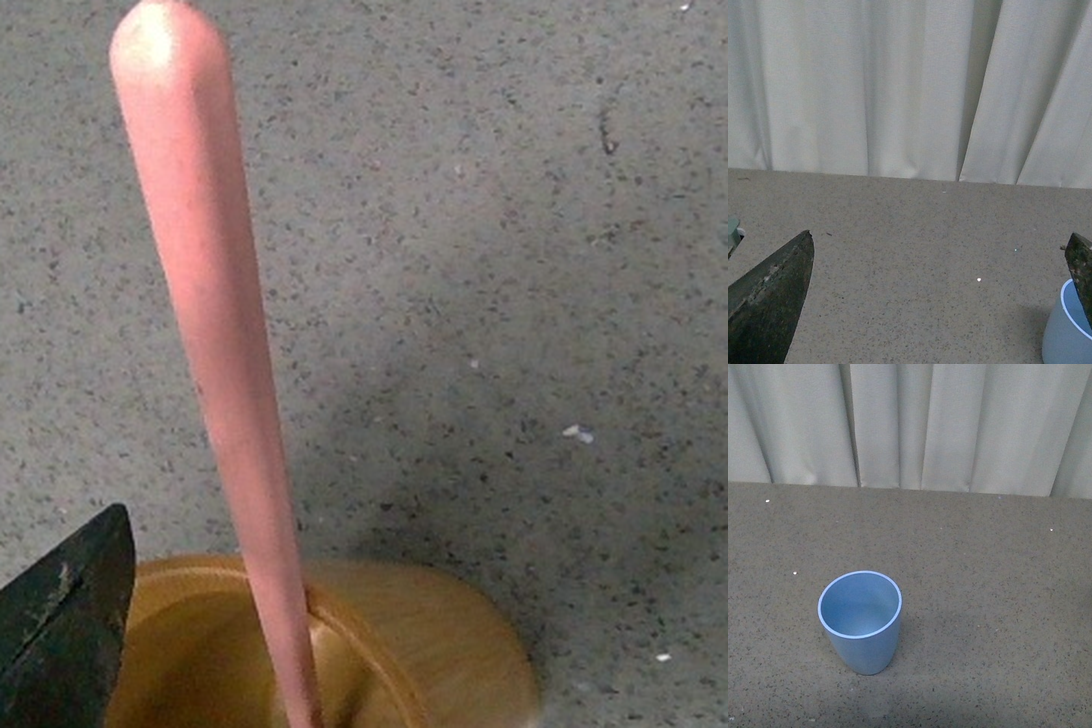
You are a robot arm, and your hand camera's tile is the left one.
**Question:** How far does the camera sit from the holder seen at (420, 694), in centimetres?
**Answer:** 12.6

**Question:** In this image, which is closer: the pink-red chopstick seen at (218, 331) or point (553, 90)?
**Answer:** pink-red chopstick seen at (218, 331)

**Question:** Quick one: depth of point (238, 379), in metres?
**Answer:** 0.079

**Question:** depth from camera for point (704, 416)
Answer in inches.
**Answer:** 9.6

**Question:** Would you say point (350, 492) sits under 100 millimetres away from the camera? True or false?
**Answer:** False.

